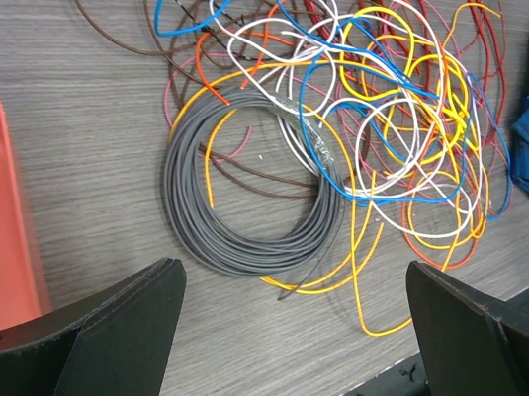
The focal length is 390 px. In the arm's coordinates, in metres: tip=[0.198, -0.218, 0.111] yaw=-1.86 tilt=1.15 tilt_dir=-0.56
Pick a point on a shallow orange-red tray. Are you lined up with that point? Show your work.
Shallow orange-red tray: at (16, 281)
Where the gripper would land if lowered vertically: (211, 282)
Gap right in the picture ≈ -0.094 m
Gap up in the picture ≈ -0.002 m
Picture right, in the arm's axes = (cos(yaw), sin(yaw)) = (cos(-1.86), sin(-1.86)) = (-0.285, -0.958)
Picture up, in the arm's axes = (-sin(yaw), cos(yaw)) = (0.958, -0.285)
Move = gap right * picture right + gap up * picture up = -0.094 * (-0.285, -0.958) + (-0.002) * (0.958, -0.285) = (0.025, 0.091) m
Goal = tip + move = (0.198, -0.218) + (0.025, 0.091) = (0.223, -0.127) m
Length of the move = sqrt(0.025^2 + 0.091^2) = 0.094 m
Lined up (within 0.02 m)? 0.094 >= 0.02, so no
